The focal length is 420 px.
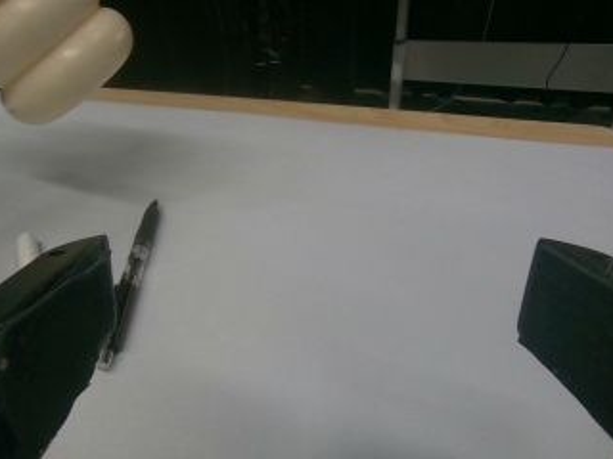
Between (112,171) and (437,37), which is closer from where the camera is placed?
(112,171)

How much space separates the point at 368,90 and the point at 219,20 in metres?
0.726

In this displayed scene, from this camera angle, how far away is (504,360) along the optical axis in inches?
8.03

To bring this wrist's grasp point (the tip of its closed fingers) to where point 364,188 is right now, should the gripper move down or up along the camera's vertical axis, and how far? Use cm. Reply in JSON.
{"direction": "up", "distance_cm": 3.8}

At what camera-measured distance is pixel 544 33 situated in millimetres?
1623

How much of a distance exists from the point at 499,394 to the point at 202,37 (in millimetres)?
1524

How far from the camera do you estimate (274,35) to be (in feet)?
6.418

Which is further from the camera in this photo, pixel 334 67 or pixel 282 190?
pixel 334 67

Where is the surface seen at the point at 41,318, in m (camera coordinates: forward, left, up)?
(0.060, 0.040, -0.014)

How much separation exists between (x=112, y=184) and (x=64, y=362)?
316 mm

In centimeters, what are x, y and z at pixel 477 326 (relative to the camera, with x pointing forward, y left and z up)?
(22.0, -8.7, -4.9)

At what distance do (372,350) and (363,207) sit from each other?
12.5 centimetres

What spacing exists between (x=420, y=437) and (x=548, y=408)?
57 mm

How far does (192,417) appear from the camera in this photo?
0.182 m

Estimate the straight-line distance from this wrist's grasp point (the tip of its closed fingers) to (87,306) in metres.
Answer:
0.057

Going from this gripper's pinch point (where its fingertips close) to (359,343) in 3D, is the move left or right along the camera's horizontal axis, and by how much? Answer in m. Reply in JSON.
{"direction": "right", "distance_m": 0.026}

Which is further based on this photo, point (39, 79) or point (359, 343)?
point (39, 79)

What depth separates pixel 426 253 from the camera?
266 mm

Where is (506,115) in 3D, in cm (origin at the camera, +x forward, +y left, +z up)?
(184.7, -85.2, 48.9)

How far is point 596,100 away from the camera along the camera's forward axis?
181.7 cm

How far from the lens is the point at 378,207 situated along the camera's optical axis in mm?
307

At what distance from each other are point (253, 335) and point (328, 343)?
0.039 m

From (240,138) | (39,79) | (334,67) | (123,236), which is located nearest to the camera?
(39,79)

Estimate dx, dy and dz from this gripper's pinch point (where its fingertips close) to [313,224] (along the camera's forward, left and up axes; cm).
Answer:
(18.0, -0.4, 1.0)

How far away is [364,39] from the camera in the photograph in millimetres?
1679

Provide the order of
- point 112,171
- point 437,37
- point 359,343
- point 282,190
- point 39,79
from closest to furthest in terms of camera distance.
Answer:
point 359,343
point 39,79
point 282,190
point 112,171
point 437,37

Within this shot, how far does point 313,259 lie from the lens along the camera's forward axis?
0.868 feet
